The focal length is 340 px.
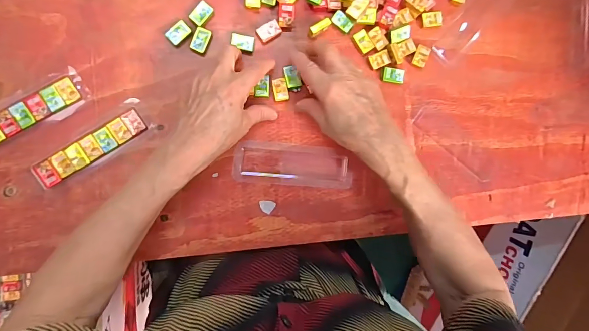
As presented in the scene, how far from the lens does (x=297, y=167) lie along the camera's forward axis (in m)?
0.401

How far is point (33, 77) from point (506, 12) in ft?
1.829

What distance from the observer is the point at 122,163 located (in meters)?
0.375

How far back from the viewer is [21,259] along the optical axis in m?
0.373

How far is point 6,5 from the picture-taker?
0.355 meters

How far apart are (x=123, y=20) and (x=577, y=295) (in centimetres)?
124.2

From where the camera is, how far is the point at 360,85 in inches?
13.51

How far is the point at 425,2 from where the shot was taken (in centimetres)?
40.0

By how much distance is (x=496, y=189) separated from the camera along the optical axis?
439 mm

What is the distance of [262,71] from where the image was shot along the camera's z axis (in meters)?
0.355

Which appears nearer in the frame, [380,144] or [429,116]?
[380,144]

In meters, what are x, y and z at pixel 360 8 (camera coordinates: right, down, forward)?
(0.076, -0.179, 0.387)

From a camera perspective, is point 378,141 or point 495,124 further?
point 495,124

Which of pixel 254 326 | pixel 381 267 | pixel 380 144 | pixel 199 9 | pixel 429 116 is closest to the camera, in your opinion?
pixel 254 326

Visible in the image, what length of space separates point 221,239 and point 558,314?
3.550 ft

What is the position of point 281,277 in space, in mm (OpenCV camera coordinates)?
(-16, 135, 408)

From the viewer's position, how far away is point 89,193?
1.220 ft

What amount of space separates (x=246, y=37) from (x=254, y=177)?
0.517ft

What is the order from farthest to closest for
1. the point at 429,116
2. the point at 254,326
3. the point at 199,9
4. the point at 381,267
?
the point at 381,267 > the point at 429,116 > the point at 199,9 > the point at 254,326

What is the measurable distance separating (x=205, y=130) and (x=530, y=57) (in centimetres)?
41.8

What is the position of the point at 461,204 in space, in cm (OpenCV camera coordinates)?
(21.5, 5.1, 43.6)

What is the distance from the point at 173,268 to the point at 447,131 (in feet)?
1.334

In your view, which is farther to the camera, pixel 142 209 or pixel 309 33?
pixel 309 33
